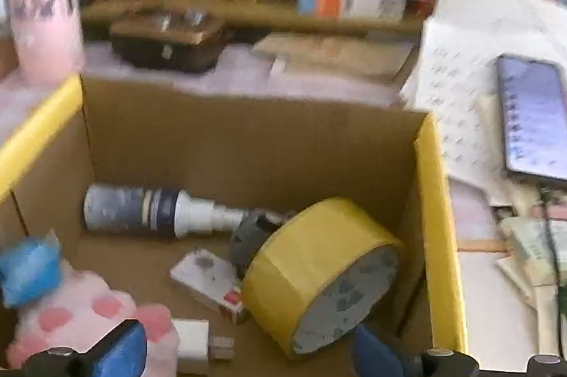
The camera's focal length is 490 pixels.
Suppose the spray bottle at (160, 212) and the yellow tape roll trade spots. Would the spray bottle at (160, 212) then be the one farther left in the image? No.
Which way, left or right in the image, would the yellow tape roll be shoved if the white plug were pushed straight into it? Right.
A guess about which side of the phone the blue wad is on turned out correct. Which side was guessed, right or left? Left.
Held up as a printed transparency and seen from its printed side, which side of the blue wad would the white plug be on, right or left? Right.
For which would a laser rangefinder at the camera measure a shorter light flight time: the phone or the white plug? The white plug.
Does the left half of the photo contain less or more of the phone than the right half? Less.
